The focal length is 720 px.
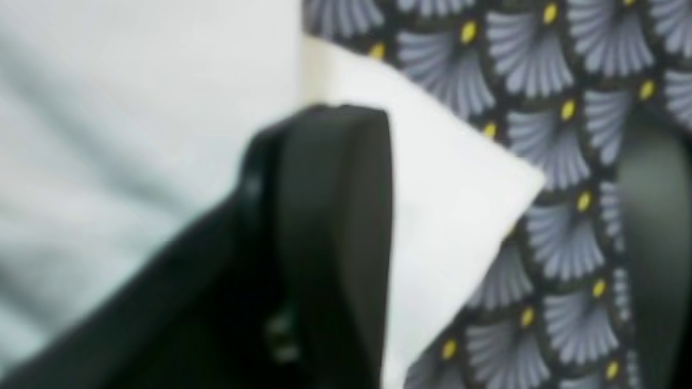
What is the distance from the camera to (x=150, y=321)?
78 millimetres

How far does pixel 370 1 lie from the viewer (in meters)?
0.19

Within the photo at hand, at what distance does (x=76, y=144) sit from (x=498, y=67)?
0.11m

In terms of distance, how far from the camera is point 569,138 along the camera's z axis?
20.8 centimetres

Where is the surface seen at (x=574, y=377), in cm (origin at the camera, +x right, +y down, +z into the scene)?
(7.3, 5.9, 22.1)

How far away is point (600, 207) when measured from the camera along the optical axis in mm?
214

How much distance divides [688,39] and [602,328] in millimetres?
97

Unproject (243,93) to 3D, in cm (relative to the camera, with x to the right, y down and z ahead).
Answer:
(-2.1, -2.2, 16.6)

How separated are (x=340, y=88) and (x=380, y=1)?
2.8 centimetres

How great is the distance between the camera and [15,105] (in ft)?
0.53

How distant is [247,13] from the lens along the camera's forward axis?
16.9cm

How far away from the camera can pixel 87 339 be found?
0.08 m

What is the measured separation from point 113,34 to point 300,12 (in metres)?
0.04

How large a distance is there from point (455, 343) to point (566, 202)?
5.4cm

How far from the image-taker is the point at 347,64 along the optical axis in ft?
0.59

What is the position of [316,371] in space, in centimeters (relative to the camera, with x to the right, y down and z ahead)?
(-0.3, 2.3, 9.5)

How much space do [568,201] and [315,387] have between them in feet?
0.45

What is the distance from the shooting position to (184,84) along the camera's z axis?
6.44 inches
